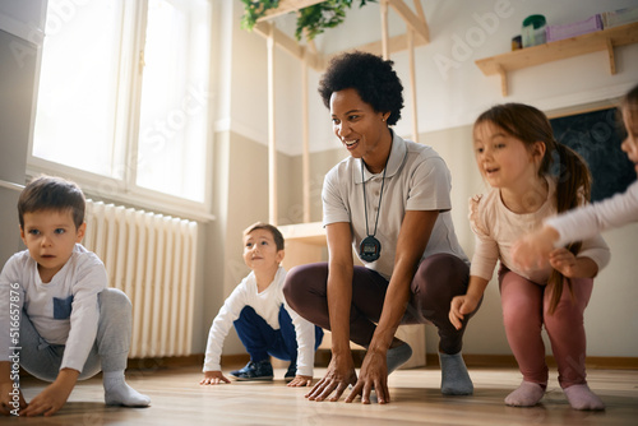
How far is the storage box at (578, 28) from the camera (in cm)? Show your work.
Endpoints: (546, 36), (602, 21)
Real size ≈ 28.8 cm
Size in the image = sqrt((602 - 546)^2 + (36 - 21)^2) = 58 px
Focal length ≈ 520 px
Distance from the camera = focal length * real size / size in the image = 520 * 28.8 / 58 = 258.2 cm
